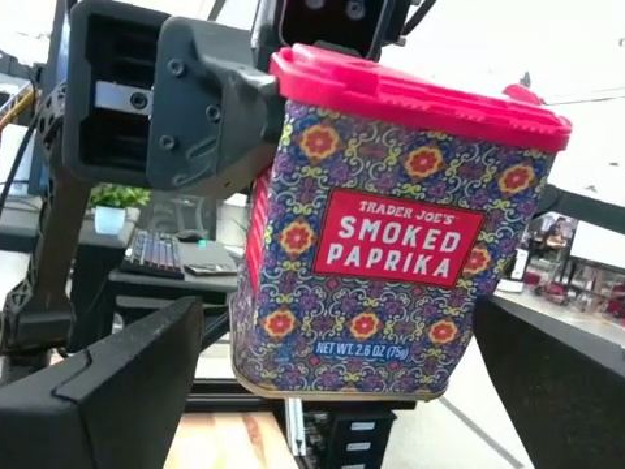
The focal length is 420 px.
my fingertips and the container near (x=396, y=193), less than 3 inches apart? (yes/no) yes
